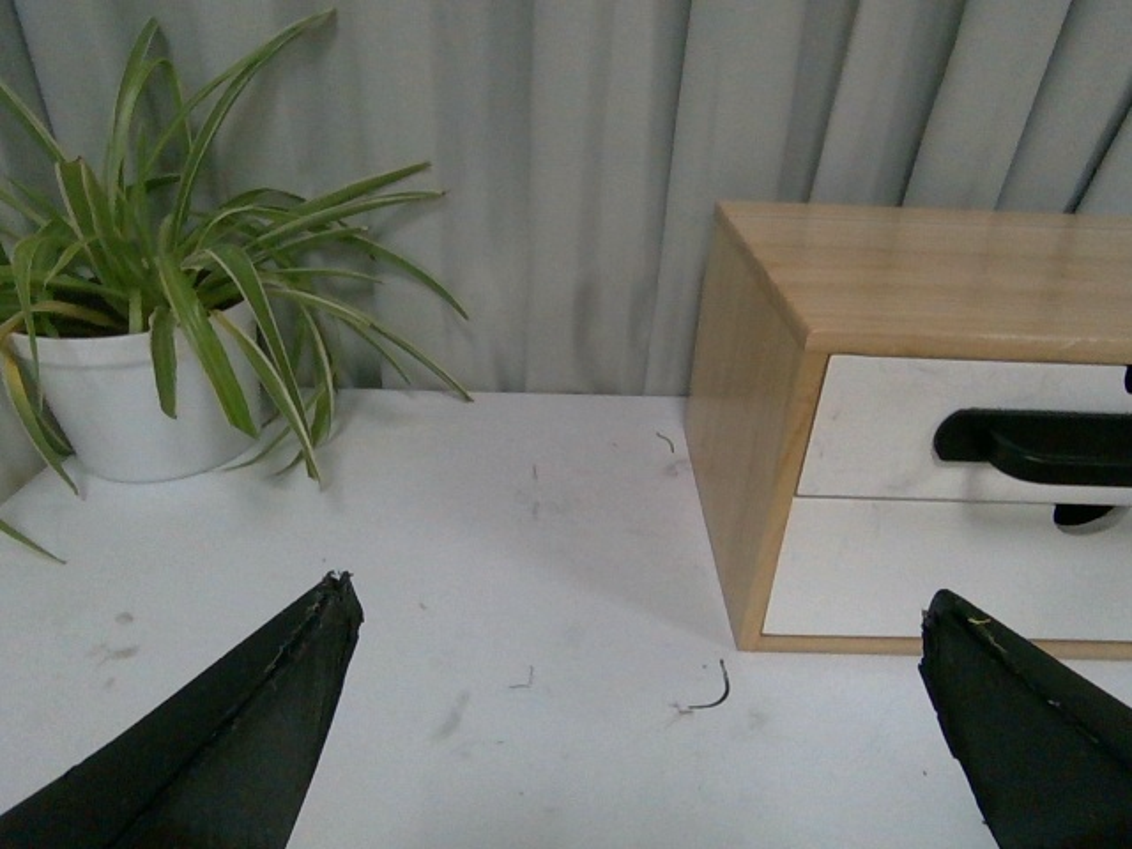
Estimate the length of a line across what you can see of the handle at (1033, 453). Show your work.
Physical span ≈ 3.4 cm
Edge pixels: (1032, 481), (1035, 411)
Apparent span = √((1035 - 1032)² + (481 - 411)²) = 70 px
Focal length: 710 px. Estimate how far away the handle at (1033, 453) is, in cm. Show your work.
Distance = focal length × physical span / apparent span = 710 × 3.4 / 70 = 34.5 cm
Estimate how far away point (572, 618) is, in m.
0.438
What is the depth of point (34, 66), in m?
0.511
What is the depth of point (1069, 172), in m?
0.550
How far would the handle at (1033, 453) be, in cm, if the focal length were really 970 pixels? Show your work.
Distance = focal length × physical span / apparent span = 970 × 3.4 / 70 = 47.1 cm
